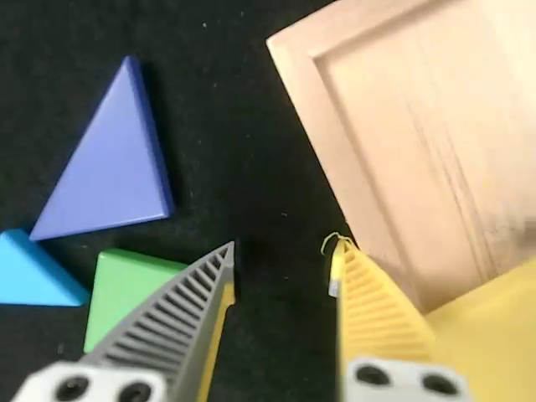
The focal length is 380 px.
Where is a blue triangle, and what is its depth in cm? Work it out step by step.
Position in the image: (112, 184)
Opposite edges: (78, 146), (170, 195)
Size in pixels = sqrt((170 - 78)**2 + (195 - 146)**2) = 104 px
Physical size ~ 2.9 cm
Distance from the camera = focal length * physical size / size in pixels = 380 * 2.9 / 104 = 10.6 cm
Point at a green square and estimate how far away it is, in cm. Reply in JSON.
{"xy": [127, 276], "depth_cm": 11.7}
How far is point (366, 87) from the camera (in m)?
0.107
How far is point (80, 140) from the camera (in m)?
0.117
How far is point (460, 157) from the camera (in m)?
0.109
